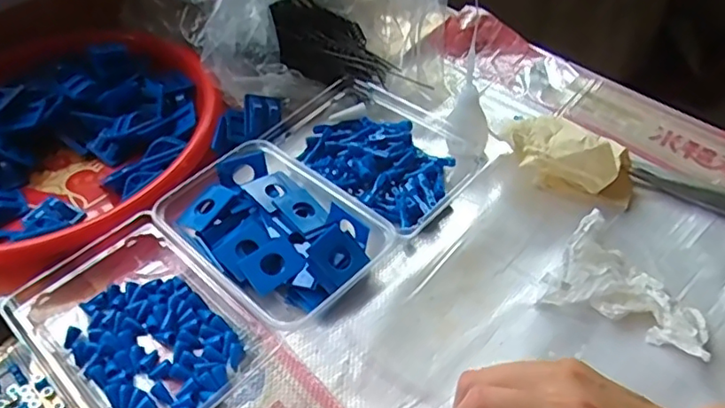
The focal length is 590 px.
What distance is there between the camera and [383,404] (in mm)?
369

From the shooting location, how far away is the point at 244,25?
21.56 inches

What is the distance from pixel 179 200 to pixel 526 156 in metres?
0.278

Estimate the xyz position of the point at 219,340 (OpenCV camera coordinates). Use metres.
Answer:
(-0.098, 0.093, 0.400)

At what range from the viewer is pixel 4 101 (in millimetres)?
537

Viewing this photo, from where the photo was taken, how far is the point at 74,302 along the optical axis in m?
0.442

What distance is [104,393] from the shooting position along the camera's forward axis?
0.387 m

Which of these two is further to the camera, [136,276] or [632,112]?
[632,112]

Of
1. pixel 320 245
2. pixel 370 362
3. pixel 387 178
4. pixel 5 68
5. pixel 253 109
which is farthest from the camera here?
pixel 5 68

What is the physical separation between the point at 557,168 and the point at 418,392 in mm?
204

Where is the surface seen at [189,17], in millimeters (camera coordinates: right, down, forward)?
(-176, -190, 600)

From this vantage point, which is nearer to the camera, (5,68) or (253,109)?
(253,109)

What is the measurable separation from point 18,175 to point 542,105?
1.591 ft

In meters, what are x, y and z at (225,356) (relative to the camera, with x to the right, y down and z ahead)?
(-0.093, 0.103, 0.395)

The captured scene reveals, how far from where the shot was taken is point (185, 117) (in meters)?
0.549

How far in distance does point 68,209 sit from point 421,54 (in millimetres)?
357

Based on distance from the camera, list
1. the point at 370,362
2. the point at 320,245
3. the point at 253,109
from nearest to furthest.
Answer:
the point at 370,362 → the point at 320,245 → the point at 253,109

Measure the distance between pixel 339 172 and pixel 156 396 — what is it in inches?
8.83

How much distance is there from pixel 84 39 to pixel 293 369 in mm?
454

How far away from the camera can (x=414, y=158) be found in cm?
50.3

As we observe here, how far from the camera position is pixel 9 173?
527 mm

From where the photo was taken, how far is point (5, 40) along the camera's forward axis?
64.4 centimetres
